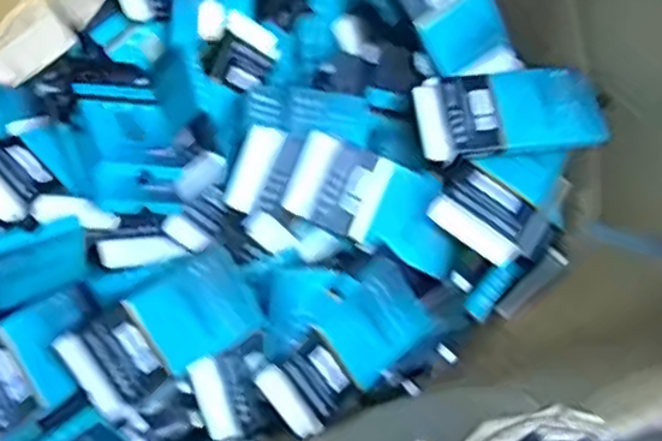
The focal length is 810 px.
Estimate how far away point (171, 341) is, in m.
0.64
